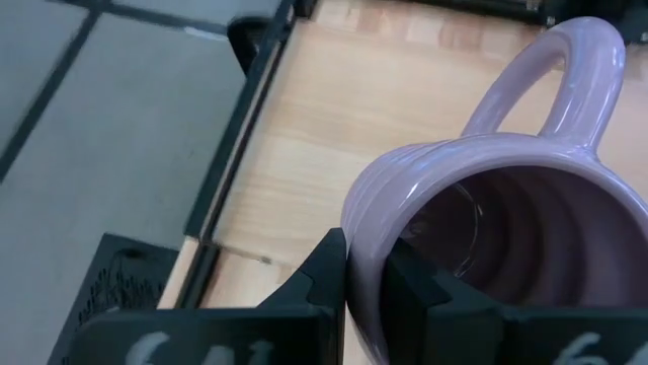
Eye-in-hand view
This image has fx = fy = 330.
- How far is the mug at pixel (486,233) from me, looking through this camera?
A. 3 inches B. 1 inch C. 6 inches
- C.
- Does the spot at pixel (255,141) appear closer to the camera than the spot at pixel (62,87) in this picture?
A. No B. Yes
- B.
- Say the depth of the spot at pixel (302,67).
A. 5 inches B. 10 inches
- B.
- Distance between the spot at pixel (302,67) and the mug at pixel (486,233) please
A. 12 inches B. 20 inches C. 7 inches D. 4 inches
- C.
